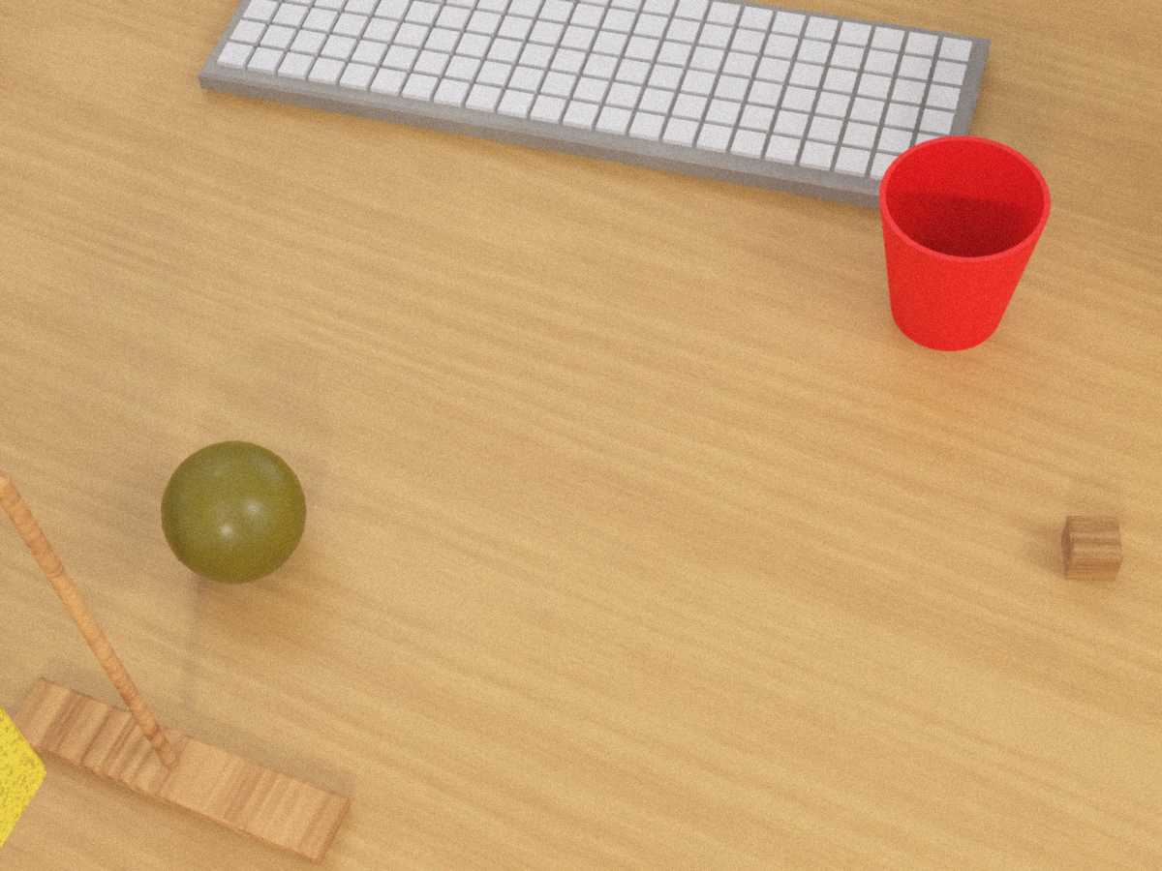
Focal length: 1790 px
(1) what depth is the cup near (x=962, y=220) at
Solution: It's about 90 cm away.
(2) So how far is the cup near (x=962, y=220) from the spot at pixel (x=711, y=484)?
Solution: My estimate is 19 cm.
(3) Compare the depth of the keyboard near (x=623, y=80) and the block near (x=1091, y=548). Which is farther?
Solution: The keyboard.
